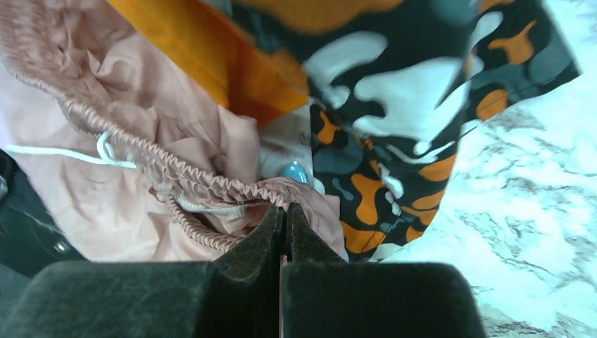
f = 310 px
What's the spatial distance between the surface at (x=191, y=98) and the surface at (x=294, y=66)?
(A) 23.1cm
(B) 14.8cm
B
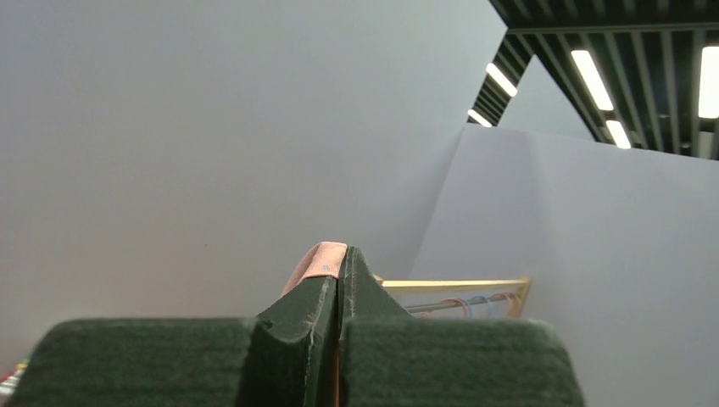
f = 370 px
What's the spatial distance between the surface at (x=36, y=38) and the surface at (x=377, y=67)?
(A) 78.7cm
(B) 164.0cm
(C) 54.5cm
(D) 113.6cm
C
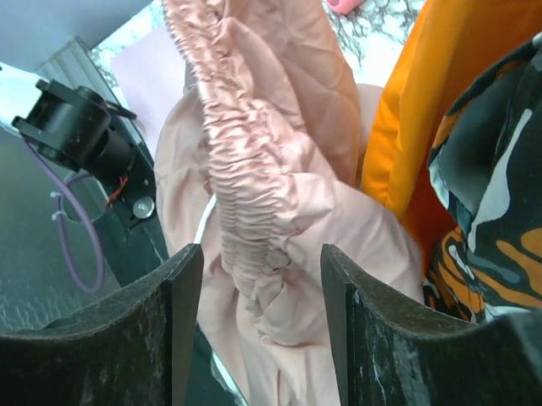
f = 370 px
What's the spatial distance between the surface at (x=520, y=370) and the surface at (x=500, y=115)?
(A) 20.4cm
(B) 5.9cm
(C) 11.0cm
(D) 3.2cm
C
